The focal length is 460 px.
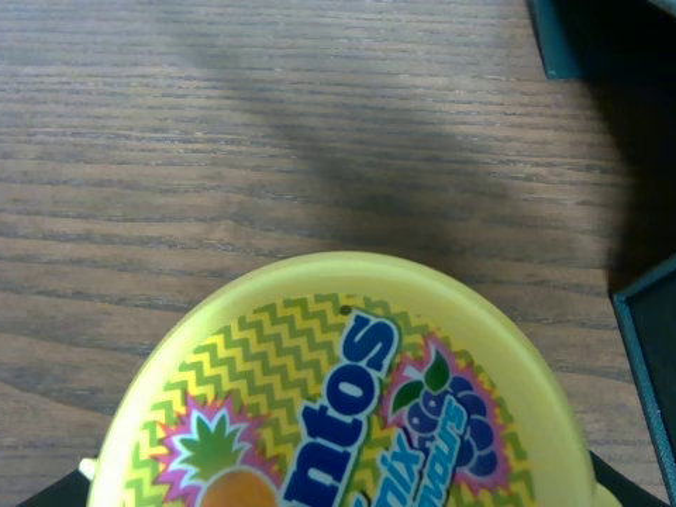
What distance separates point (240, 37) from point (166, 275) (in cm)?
11.0

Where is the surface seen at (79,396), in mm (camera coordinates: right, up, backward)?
(-77, -42, -136)

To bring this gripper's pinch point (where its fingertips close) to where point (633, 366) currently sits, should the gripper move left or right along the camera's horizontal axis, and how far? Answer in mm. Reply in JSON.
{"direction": "right", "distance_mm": 90}

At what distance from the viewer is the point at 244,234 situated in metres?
0.16

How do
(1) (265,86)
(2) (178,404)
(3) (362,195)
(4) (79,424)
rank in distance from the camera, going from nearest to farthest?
(2) (178,404), (4) (79,424), (3) (362,195), (1) (265,86)

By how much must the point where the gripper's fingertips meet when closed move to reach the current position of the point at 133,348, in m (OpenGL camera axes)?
(-0.064, 0.004, -0.046)

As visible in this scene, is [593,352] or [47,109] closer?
[593,352]

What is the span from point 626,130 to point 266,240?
145mm

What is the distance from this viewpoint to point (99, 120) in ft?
0.58

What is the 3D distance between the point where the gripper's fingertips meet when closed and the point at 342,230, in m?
0.08

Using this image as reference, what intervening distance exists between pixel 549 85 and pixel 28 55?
8.51 inches

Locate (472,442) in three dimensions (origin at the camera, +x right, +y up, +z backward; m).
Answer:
(0.016, -0.023, -0.054)

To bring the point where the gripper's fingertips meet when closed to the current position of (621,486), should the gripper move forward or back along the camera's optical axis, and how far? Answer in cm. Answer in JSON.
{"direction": "back", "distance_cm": 3.8}

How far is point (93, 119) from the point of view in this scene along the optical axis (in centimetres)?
17.7

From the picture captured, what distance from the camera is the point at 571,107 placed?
0.18 metres

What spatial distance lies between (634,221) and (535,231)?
3.7 cm

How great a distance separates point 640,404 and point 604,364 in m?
0.01

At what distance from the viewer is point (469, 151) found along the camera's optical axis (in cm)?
17.2

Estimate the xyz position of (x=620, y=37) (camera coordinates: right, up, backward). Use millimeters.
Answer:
(124, 95, -196)

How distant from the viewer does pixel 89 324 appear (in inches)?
5.69

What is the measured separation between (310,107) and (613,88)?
0.12m

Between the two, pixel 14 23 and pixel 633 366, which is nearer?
pixel 633 366

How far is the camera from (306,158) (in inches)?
6.70

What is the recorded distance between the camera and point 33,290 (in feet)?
0.49

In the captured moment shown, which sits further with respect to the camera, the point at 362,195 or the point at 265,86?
the point at 265,86

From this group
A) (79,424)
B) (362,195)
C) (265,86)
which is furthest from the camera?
(265,86)

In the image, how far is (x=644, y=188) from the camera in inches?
6.52
